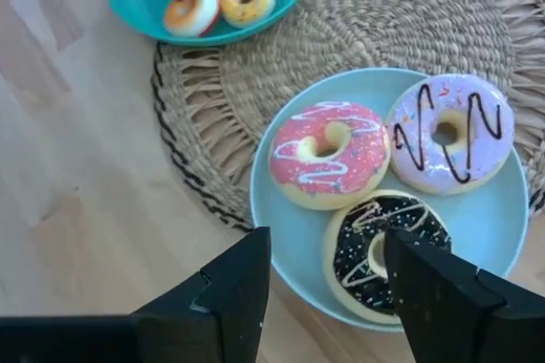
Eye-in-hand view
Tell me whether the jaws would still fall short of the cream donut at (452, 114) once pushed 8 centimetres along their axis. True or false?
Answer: true
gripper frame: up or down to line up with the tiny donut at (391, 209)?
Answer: down
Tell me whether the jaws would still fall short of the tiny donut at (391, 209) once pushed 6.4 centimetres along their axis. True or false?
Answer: true
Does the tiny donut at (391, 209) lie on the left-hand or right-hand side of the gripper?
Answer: right
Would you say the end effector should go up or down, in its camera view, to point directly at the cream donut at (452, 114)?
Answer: up
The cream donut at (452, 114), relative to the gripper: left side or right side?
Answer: right
